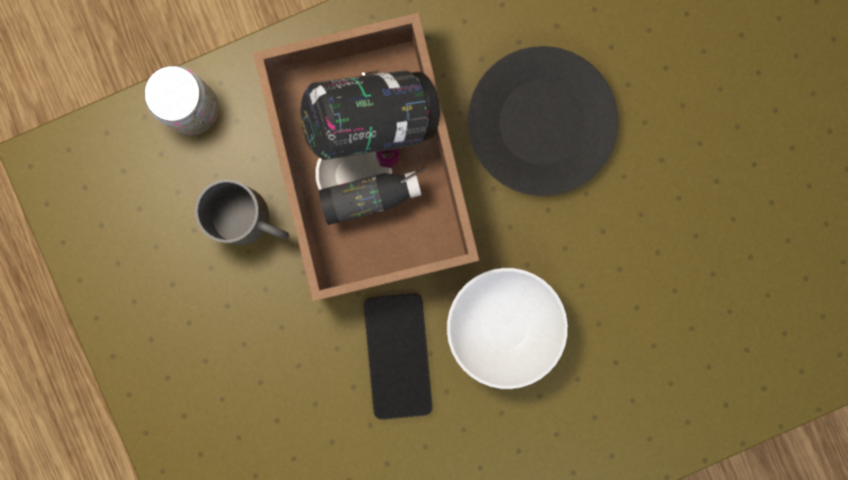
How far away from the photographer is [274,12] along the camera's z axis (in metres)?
2.353

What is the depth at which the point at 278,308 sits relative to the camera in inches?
66.58

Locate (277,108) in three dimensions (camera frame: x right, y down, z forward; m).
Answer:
(-0.176, -0.158, 1.614)

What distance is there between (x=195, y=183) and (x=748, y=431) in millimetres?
762

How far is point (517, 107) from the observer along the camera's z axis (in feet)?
5.562

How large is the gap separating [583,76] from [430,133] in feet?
0.773

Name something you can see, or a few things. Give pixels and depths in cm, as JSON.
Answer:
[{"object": "mug", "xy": [234, 213], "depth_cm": 169.1}, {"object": "jar", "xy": [369, 113], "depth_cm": 151.9}]

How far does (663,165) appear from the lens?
5.568ft

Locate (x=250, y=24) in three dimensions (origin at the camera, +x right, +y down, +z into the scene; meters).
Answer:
(-0.304, -0.377, 2.352)

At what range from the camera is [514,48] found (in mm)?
1702

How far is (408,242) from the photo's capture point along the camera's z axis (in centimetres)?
169.1

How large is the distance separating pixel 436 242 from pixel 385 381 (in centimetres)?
18.5

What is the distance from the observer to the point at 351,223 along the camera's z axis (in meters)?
1.691

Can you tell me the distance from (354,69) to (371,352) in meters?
0.357

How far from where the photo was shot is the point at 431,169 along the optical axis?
1.694 meters
